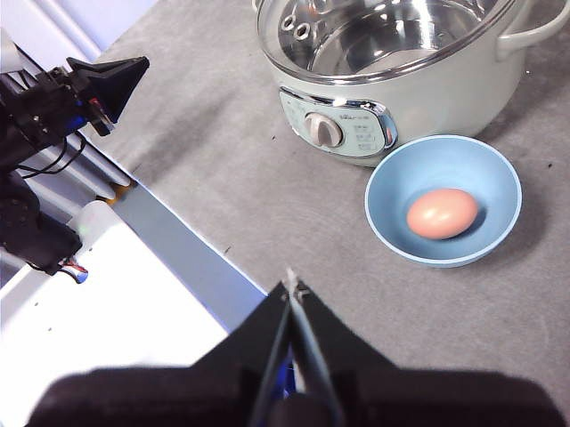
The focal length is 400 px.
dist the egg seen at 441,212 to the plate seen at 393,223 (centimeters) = 4.8
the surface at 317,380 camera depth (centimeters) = 8.5
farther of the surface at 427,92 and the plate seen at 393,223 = plate seen at 393,223
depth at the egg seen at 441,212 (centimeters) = 33.9
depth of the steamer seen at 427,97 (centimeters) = 32.1
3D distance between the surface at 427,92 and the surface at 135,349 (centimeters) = 38.6
